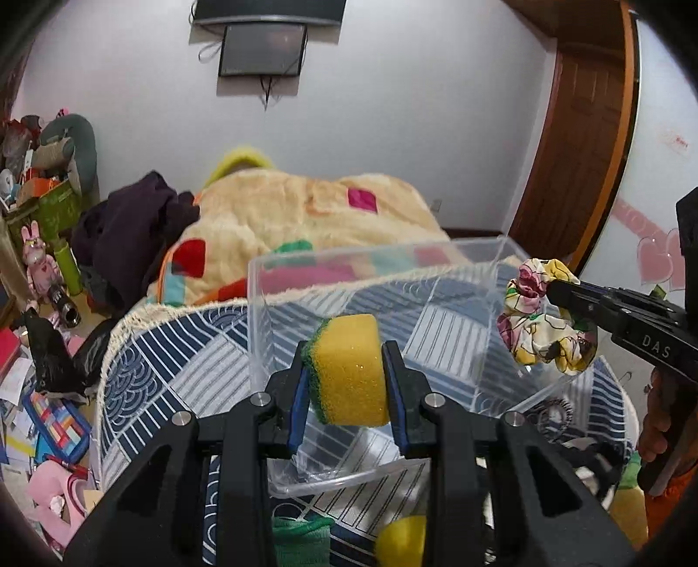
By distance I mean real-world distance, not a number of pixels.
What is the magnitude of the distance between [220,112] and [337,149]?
2.195 feet

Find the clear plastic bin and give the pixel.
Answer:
[392, 271]

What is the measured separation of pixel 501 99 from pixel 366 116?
1.072 meters

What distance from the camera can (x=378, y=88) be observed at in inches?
46.53

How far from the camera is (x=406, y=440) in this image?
63mm

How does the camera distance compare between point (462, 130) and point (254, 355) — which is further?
point (462, 130)

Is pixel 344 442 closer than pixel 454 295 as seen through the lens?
Yes

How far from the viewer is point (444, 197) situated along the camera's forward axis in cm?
178.7

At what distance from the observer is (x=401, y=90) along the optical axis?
1.214 metres

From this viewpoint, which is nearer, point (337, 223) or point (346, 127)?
point (337, 223)

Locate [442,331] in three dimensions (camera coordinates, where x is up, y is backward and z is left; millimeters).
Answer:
(-47, -243, -88)

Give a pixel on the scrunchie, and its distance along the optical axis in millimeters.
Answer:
(538, 318), 154 millimeters

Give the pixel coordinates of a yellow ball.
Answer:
[402, 541]

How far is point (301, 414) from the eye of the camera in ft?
0.263

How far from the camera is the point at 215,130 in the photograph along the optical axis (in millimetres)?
1075

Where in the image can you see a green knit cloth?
(301, 539)

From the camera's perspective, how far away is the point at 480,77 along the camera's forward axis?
1.231 meters

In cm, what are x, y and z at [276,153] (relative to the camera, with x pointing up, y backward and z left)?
(68.2, -126.9, 38.6)

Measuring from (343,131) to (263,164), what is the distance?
0.464 meters

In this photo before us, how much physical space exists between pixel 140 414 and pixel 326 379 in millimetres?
185

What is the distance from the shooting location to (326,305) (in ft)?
0.818
